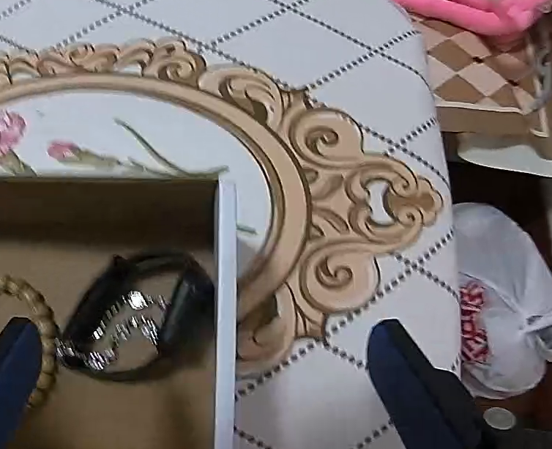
Compute the depth of the spot at 513,158 in camera coordinates.
[A] 0.27m
[B] 0.55m
[B] 0.55m
Identify the one closer to the camera: the spot at 509,432 or the spot at 127,136.
[A] the spot at 509,432
[B] the spot at 127,136
[A] the spot at 509,432
How far back from the lens is the spot at 166,267?
[A] 0.39m
[B] 0.21m
[B] 0.21m
Give me the depth of the spot at 416,230.
[A] 0.13m
[B] 0.24m
[C] 0.44m
[D] 0.82m
[B] 0.24m
For this image, determine the depth of the spot at 297,163.
[A] 0.24m
[B] 0.12m
[A] 0.24m
how far between the spot at 513,158 and the spot at 166,267
[A] 0.52m
[B] 0.23m
[C] 0.35m
[D] 0.16m
[A] 0.52m
From this vantage point, how far off is the spot at 198,245?
[A] 0.10m
[B] 0.05m
[C] 0.21m
[C] 0.21m
Length of the straight line joining the spot at 297,163 and the spot at 198,245?
[A] 0.07m
[B] 0.03m
[A] 0.07m
